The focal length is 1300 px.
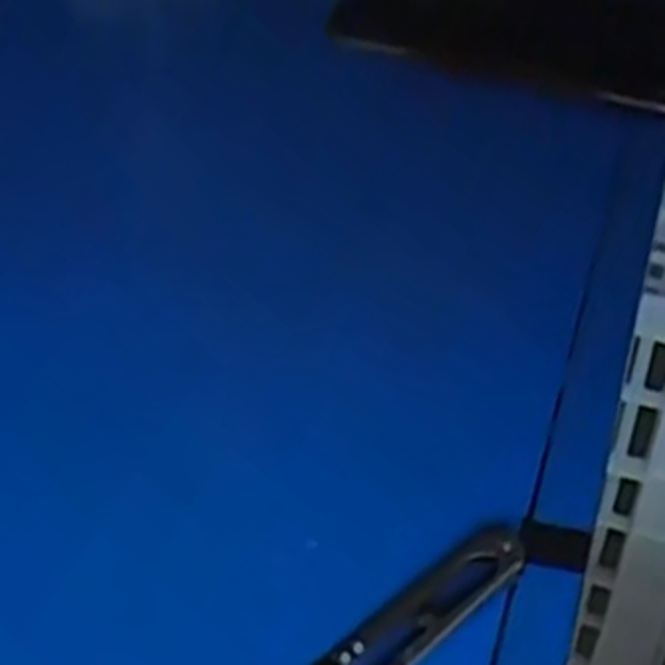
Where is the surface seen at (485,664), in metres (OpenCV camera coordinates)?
(0.047, 0.101, 0.392)

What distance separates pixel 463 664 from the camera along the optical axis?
1.282ft

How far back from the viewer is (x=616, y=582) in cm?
83.2

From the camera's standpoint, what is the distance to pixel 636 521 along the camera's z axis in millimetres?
780

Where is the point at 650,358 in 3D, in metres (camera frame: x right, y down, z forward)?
(0.166, 0.014, 0.678)

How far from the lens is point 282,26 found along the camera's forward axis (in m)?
0.75

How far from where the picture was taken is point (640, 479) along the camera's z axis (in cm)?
75.1

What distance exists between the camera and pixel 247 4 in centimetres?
77.9

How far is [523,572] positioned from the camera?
16.26 inches

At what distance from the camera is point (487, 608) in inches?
15.91

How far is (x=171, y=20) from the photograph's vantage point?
0.78 metres

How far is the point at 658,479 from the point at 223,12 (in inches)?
14.71

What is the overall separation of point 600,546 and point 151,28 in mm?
417

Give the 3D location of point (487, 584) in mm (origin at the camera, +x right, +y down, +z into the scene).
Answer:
(49, 79, 406)
